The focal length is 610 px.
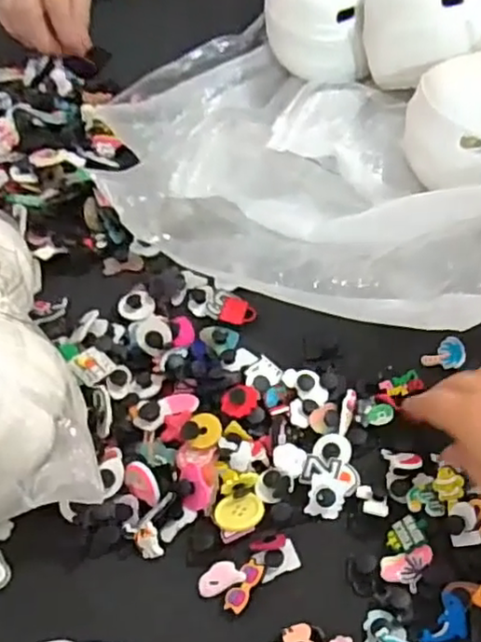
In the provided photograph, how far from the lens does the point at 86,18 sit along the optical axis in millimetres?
721

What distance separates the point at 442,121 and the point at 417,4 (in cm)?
12.1

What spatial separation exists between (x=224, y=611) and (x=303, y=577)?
0.162ft

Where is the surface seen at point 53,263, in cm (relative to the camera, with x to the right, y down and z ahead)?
(-13.7, -3.3, 54.6)

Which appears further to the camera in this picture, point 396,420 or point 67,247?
point 67,247

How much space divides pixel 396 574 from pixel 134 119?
0.466 meters

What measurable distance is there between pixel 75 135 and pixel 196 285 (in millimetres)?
220

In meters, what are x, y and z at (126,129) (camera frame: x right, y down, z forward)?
(-0.087, -0.148, 0.621)

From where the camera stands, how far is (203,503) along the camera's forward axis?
37.0 centimetres

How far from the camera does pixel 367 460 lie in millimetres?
371

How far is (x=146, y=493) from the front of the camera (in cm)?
37.8

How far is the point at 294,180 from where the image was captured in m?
0.526

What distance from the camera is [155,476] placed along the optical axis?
0.379 meters

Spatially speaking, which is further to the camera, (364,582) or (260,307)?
(260,307)

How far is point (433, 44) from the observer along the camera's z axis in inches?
21.13

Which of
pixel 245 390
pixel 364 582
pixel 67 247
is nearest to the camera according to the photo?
pixel 364 582

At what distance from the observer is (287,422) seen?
39.5 cm

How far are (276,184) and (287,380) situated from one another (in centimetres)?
17.8

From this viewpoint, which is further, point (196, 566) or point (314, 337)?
point (314, 337)

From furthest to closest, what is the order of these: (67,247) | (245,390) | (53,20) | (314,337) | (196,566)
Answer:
(53,20) > (67,247) > (314,337) > (245,390) > (196,566)

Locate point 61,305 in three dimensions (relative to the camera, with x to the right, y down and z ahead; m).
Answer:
(-0.128, -0.002, 0.518)

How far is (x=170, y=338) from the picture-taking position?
45.6 cm
